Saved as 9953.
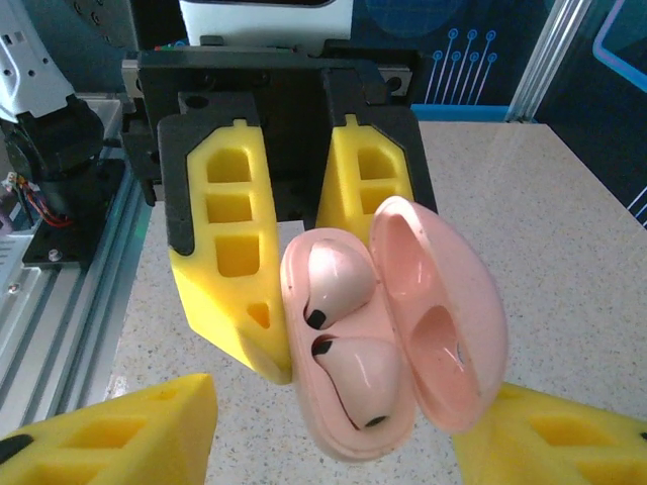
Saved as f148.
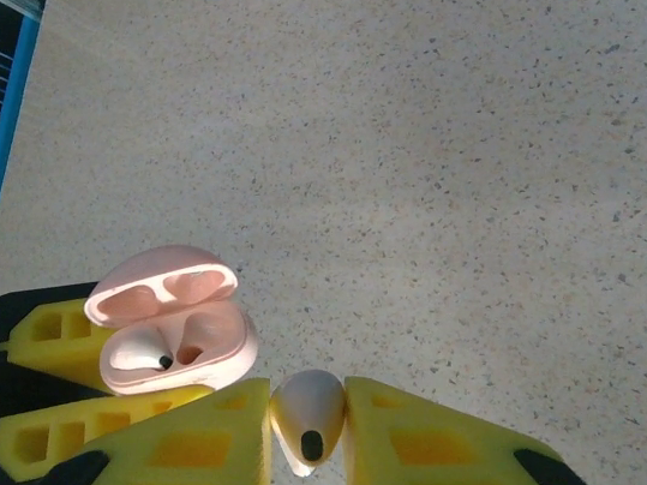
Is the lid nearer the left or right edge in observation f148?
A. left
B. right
A
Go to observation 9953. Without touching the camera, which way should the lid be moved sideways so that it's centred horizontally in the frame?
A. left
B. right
A
